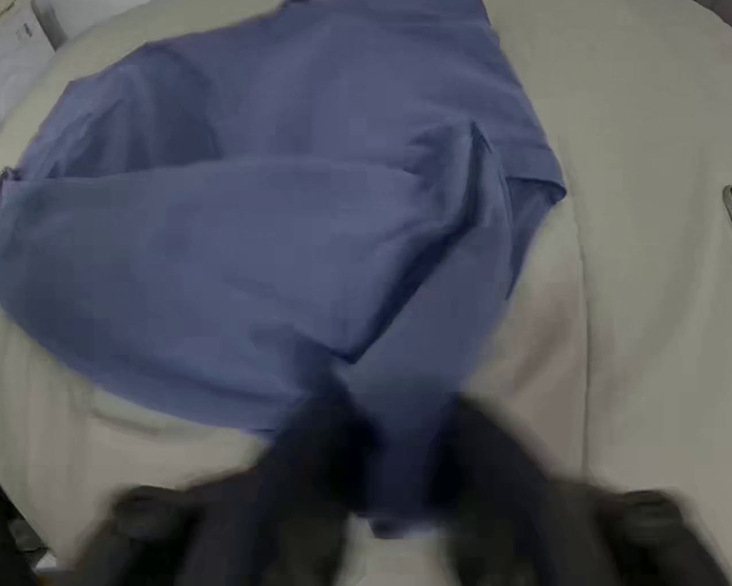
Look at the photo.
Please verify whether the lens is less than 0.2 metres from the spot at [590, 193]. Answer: yes
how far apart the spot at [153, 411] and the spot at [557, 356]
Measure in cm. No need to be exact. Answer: 20
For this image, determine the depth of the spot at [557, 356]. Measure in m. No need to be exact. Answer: 0.12
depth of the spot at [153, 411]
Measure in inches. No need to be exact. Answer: 6
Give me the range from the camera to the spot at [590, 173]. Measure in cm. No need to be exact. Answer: 15
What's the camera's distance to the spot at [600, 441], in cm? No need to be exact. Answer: 10
